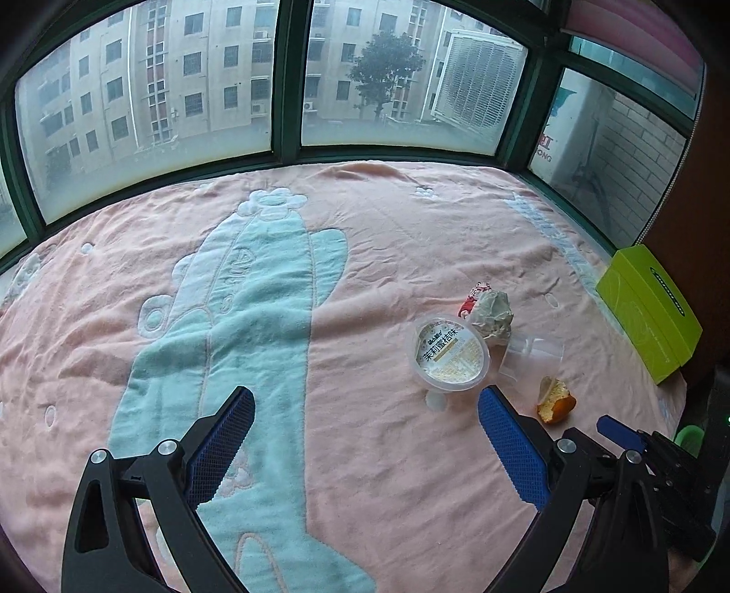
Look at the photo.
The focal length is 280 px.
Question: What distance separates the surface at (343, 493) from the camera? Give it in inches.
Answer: 6.3 inches, roughly.

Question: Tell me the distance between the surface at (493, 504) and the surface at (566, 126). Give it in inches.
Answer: 42.3 inches

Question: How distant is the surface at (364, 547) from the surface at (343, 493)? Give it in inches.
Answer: Just about 1.7 inches.

